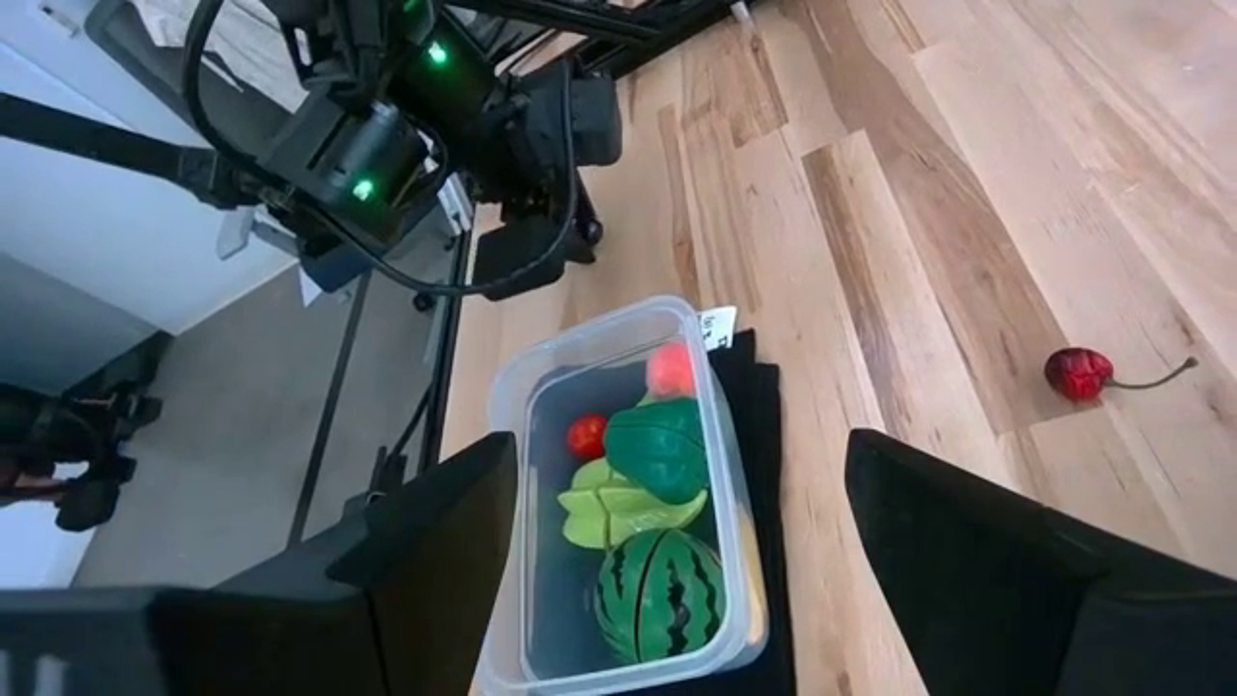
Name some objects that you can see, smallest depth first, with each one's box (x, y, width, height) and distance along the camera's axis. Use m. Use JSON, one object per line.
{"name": "green toy watermelon", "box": [593, 530, 134, 133], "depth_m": 0.255}
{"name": "red cherry", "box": [1044, 348, 154, 54], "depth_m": 0.262}
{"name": "green toy watermelon", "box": [603, 398, 106, 107], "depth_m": 0.274}
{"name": "clear plastic container", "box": [477, 296, 290, 400], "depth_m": 0.291}
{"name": "red tomato", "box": [566, 414, 41, 48], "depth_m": 0.347}
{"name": "black cloth", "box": [630, 331, 166, 365], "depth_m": 0.352}

